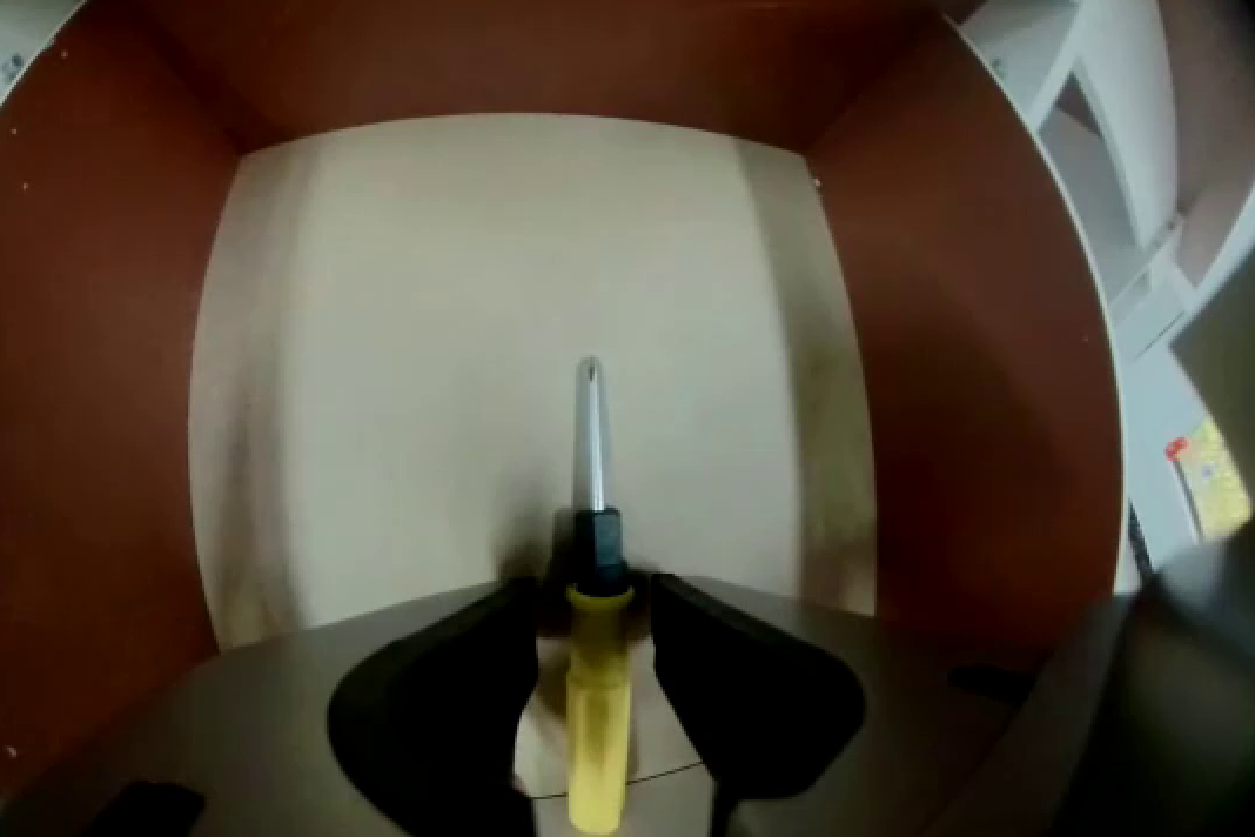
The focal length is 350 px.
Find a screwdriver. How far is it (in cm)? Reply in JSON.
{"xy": [602, 593], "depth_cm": 9.6}
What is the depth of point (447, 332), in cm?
10.3
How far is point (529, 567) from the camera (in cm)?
10.1
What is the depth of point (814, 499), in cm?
12.1
